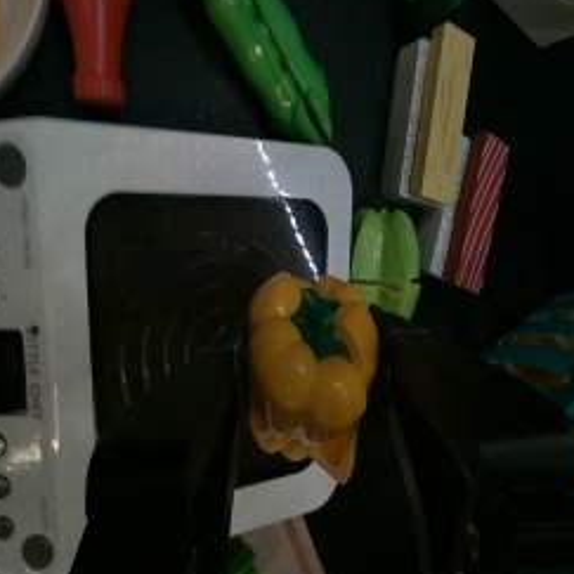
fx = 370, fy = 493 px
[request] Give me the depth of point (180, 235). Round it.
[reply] 7 in.
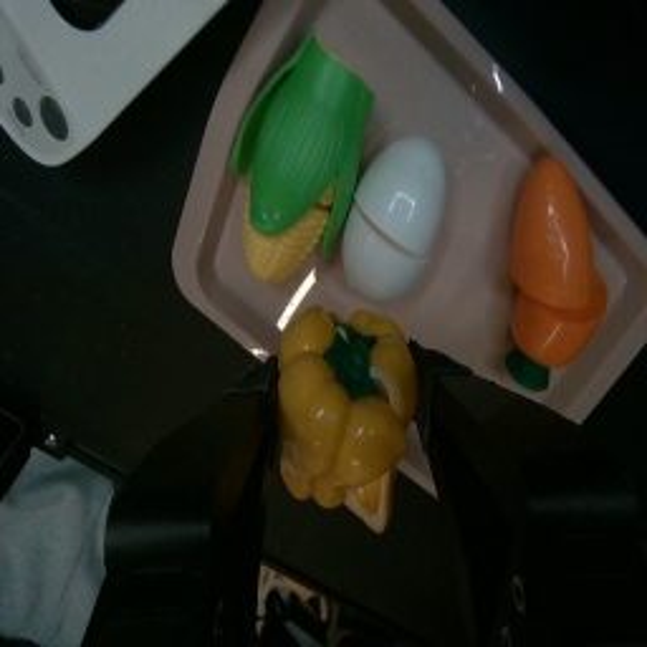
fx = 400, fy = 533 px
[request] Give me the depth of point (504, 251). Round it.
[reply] 8 in.
